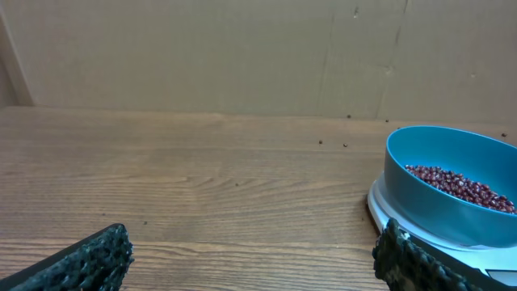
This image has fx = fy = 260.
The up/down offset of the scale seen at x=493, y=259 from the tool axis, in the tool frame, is 14.8 centimeters down.
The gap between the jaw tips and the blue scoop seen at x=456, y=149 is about 36.3 centimeters.
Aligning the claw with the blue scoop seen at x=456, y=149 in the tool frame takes 26.1 centimeters right and 8.4 centimeters down.
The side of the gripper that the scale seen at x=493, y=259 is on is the right.
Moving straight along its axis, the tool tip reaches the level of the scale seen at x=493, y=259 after 11.7 centimeters.
